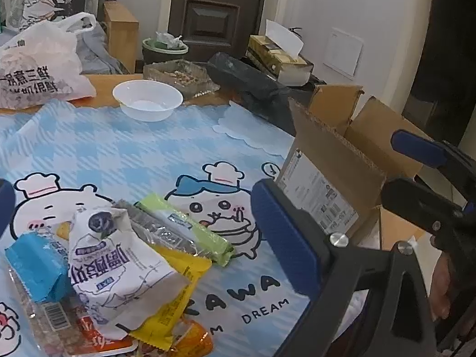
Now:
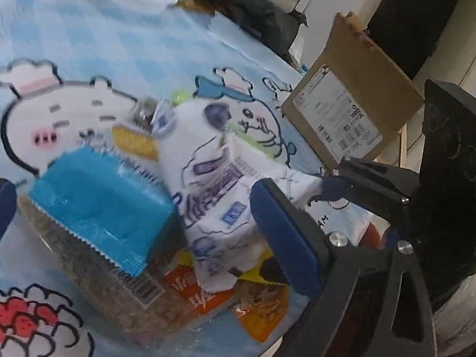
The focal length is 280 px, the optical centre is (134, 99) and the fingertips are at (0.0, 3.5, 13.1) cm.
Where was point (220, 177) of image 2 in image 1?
[101, 259]
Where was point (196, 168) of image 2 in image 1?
[77, 251]
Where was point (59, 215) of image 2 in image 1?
[15, 266]
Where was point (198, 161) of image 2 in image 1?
[78, 247]
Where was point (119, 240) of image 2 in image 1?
[36, 284]
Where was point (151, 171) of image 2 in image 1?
[68, 251]
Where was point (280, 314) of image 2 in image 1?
out of view
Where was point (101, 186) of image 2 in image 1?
[34, 254]
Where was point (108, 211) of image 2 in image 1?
[35, 267]
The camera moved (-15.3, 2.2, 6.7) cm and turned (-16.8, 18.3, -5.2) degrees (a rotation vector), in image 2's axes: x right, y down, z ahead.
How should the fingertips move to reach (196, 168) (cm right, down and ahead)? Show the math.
In image 1: (77, 251)
Lens distortion: large, but it has little effect on this depth
Corrected for the turn = (77, 251) rotated by (16.8, -18.3, 5.2) degrees = (-25, 159)
Shift in x = -25 - 196 = -221 px
Pixels from centre = -25 - 134 = -159 px
Depth = (focal length * move right - pixels from centre * move ahead) / shift = (280 * (-15.3) - (-159) * 6.7) / (-221) = (-4284 - (-1065.3)) / (-221) = -3218.7 / (-221) = 14.6 cm
Right of the camera ≈ 3.4 cm
Down from the camera ≈ 3.7 cm
From the fingertips = (right, down, depth) - fingertips = (3.4, 3.7, 14.6) - (0.0, 3.5, 13.1) = (3.4, 0.2, 1.5) cm
Between the fingers? maybe
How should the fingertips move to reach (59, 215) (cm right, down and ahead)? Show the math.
In image 1: (15, 266)
Lens distortion: too large to triangulate
Estimated depth ≈ 13.1 cm
Right of the camera ≈ -3.8 cm
Down from the camera ≈ 5.9 cm
From the fingertips = (right, down, depth) - fingertips = (-3.8, 5.9, 13.1) - (0.0, 3.5, 13.1) = (-3.8, 2.4, 0.0) cm
Between the fingers? no
